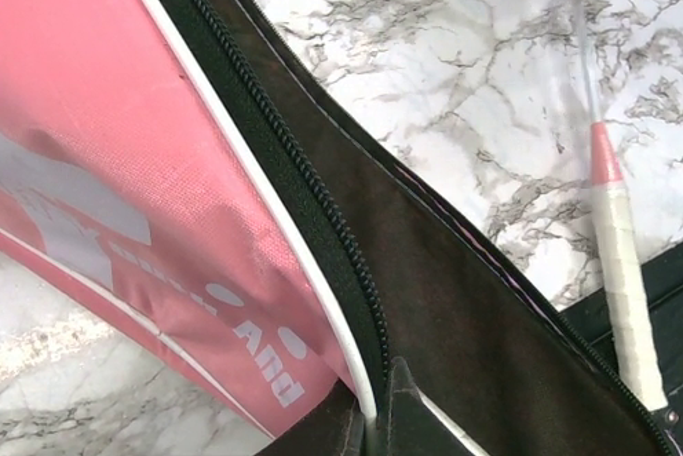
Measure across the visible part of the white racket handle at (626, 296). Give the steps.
True size ≈ 2.6 cm
Endpoints: (607, 300), (645, 293)
Size in pixels = √((645 − 607)² + (300 − 293)²) = 39 px
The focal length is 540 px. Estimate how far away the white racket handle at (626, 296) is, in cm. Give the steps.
Distance from the camera = focal length × true size ÷ size in pixels = 540 × 2.6 ÷ 39 = 36.0 cm
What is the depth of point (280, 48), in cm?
32.0
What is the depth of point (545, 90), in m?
0.411
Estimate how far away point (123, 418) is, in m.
0.275
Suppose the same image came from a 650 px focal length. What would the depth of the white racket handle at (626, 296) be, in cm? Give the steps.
Distance from the camera = focal length × true size ÷ size in pixels = 650 × 2.6 ÷ 39 = 43.3 cm
